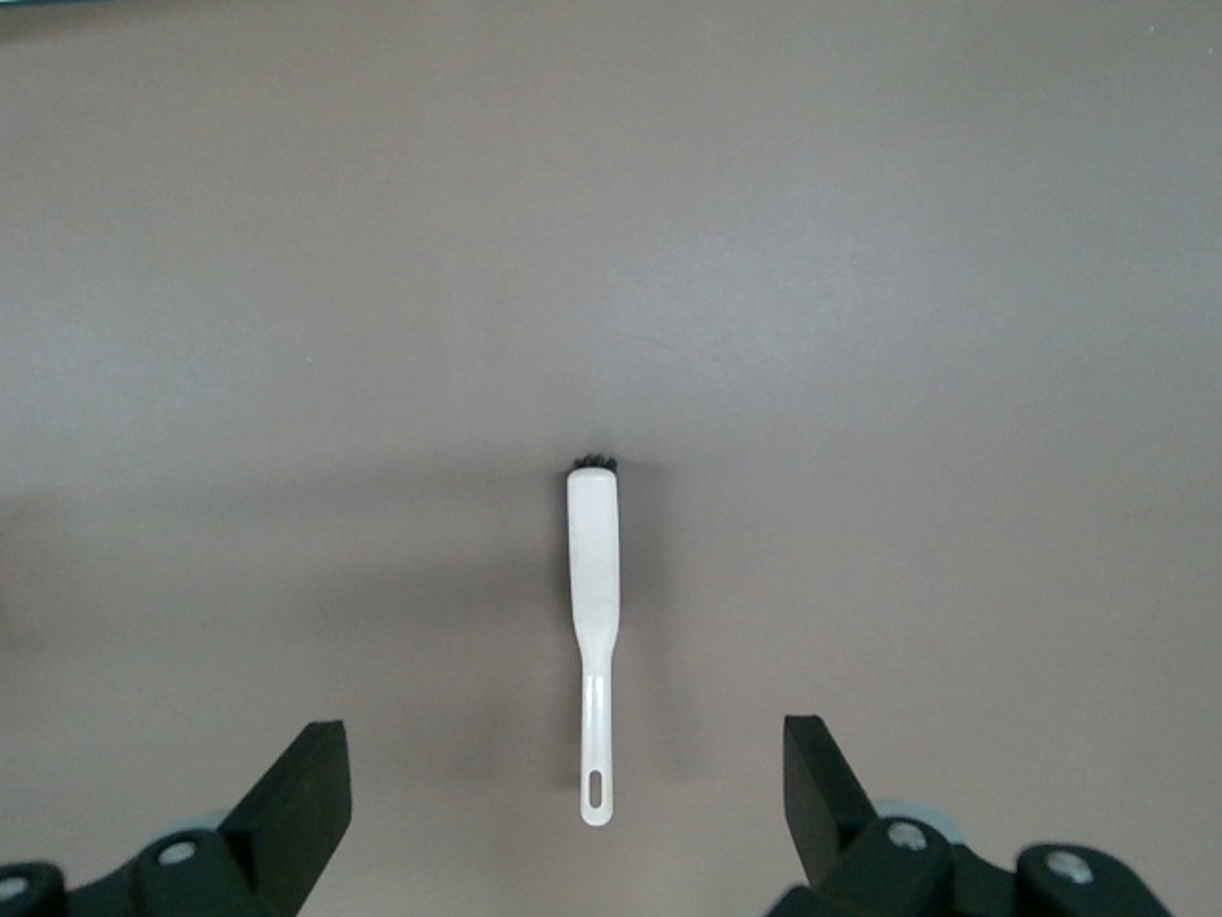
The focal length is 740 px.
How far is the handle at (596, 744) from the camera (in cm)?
55.9
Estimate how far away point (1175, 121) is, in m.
0.568
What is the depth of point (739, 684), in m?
0.640
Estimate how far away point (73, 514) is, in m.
0.642
